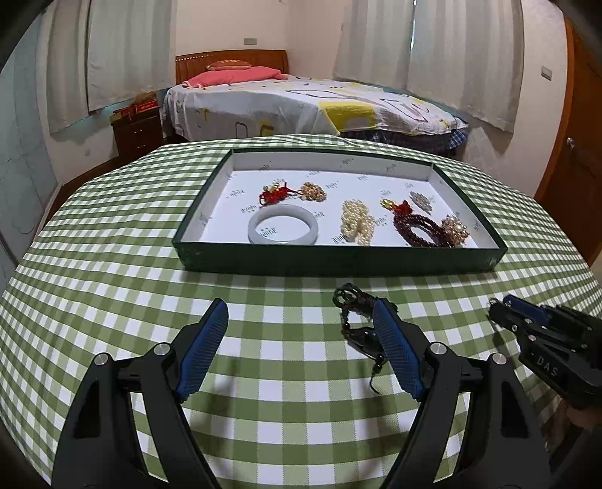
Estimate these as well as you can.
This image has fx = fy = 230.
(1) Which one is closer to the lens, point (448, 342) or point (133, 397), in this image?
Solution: point (133, 397)
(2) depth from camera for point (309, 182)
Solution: about 0.289 meters
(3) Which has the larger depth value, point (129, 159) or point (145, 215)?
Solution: point (129, 159)
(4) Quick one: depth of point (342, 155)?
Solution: about 0.327 meters
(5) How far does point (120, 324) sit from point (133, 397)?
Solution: about 0.065 meters
